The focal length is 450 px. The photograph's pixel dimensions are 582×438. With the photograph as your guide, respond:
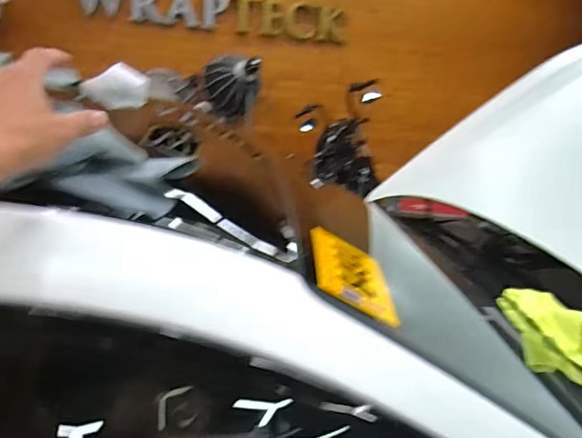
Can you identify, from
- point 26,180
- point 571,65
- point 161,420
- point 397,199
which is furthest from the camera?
point 397,199

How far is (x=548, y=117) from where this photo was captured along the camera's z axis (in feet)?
5.997

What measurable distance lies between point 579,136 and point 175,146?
1.667 meters

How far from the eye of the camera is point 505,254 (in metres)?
1.638

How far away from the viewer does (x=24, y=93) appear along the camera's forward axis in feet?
1.034

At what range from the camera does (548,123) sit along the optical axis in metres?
1.822

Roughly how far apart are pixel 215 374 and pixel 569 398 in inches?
31.49

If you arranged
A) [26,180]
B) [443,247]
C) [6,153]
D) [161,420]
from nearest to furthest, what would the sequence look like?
[6,153]
[26,180]
[161,420]
[443,247]

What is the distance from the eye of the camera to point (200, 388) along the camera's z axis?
1161 mm

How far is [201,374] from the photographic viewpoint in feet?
3.855

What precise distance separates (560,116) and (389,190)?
0.745m

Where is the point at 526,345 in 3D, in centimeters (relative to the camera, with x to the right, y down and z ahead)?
(47.0, 25.2, 90.4)

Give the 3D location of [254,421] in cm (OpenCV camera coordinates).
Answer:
(-9.3, 51.2, 113.5)

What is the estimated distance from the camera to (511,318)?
3.302ft

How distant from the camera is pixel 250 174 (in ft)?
4.237

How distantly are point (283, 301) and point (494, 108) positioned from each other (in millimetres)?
1745

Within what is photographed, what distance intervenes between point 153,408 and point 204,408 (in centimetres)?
12.6

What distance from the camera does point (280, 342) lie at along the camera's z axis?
406 mm

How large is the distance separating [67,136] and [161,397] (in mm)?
959

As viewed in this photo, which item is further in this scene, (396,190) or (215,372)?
(396,190)

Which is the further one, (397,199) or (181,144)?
(397,199)

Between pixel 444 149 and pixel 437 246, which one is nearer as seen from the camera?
pixel 437 246

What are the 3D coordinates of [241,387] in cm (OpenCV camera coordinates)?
(-12.8, 44.1, 116.9)
